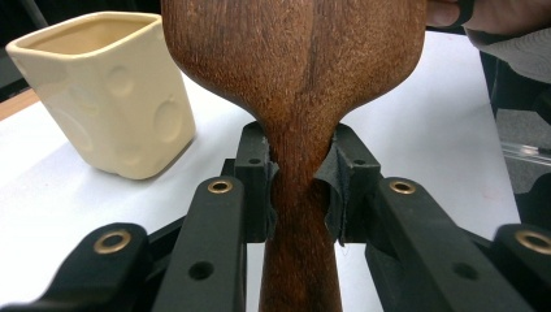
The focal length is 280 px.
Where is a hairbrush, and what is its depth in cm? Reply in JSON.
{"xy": [300, 130], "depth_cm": 9.4}
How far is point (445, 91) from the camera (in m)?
0.317
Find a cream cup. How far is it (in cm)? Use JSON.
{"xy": [104, 91], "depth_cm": 17.7}
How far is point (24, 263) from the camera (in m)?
0.189
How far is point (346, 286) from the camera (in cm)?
16.7
